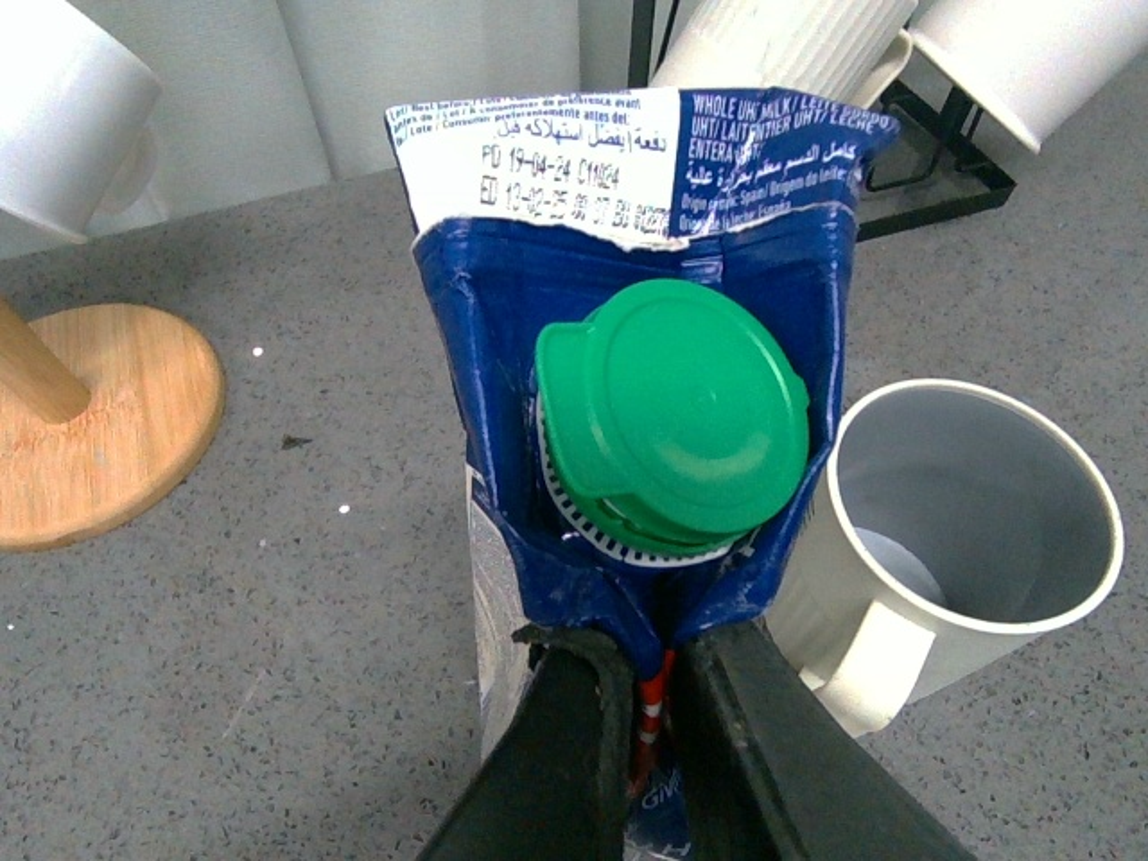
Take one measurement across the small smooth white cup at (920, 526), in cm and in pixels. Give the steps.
Actual size ≈ 7.9 cm
Edge pixels: (854, 406), (994, 659)
Apparent size = √((994 − 854)² + (659 − 406)²) = 289 px
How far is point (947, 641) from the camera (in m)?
0.19
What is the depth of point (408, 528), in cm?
29.9
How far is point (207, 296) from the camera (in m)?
0.38
